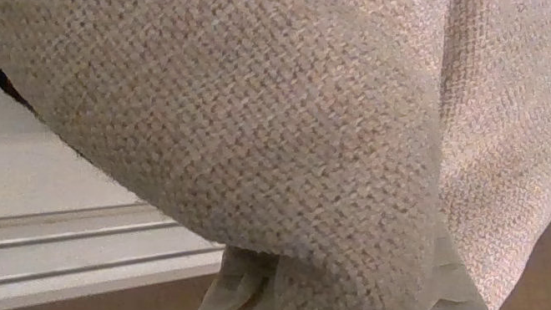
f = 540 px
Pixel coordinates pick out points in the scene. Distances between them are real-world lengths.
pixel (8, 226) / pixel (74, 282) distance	0.097 m.
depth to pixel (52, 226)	0.634 m.
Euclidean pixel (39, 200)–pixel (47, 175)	0.031 m.
